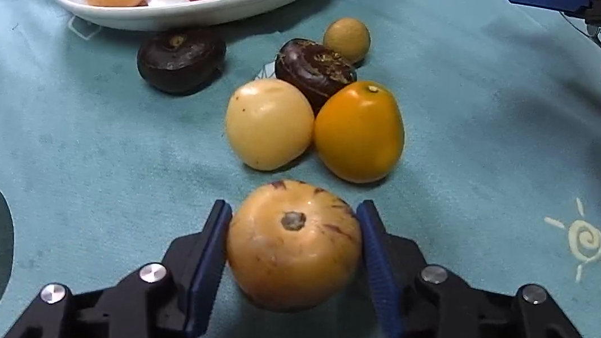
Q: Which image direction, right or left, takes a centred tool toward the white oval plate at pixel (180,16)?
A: Left.
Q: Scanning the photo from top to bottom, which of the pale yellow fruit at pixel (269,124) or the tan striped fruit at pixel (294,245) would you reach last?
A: The tan striped fruit.
